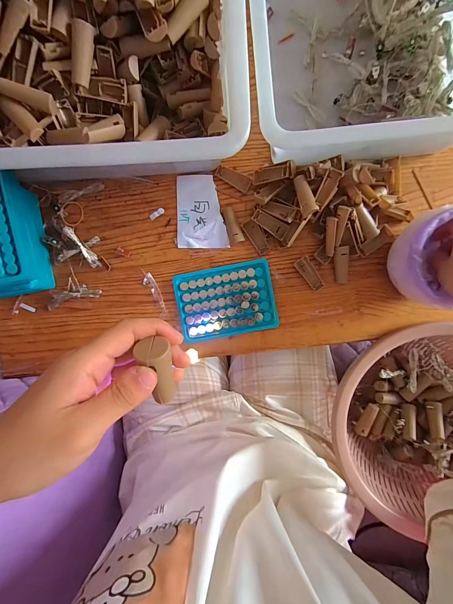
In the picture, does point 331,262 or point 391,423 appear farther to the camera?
point 391,423

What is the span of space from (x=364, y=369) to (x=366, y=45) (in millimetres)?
424

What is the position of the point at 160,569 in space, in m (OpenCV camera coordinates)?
(-0.048, 0.195, 0.206)

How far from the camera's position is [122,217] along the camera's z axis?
1.292ft

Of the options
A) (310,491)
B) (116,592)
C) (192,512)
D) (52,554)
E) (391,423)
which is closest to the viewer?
(116,592)

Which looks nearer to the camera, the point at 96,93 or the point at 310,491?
the point at 96,93

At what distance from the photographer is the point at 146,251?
395 mm

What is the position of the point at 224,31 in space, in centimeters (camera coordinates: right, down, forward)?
(-0.2, -25.6, 26.8)

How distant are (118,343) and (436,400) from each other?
0.478m

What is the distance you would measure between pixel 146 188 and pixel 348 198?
0.873 feet

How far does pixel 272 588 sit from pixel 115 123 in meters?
0.434

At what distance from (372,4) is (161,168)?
32.0cm

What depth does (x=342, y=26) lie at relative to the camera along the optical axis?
362mm

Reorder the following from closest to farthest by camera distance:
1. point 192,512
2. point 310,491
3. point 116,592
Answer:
point 116,592 < point 192,512 < point 310,491

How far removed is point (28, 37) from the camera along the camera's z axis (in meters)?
0.254

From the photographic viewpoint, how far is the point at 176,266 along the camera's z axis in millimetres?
393

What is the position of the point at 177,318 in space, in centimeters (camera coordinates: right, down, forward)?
(-6.9, 2.3, 39.4)

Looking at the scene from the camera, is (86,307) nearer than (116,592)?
No

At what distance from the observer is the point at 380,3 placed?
0.345 m

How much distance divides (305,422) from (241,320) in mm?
178

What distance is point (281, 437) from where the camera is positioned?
39.4 centimetres

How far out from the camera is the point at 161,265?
393 mm

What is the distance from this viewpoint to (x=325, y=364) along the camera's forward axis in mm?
446
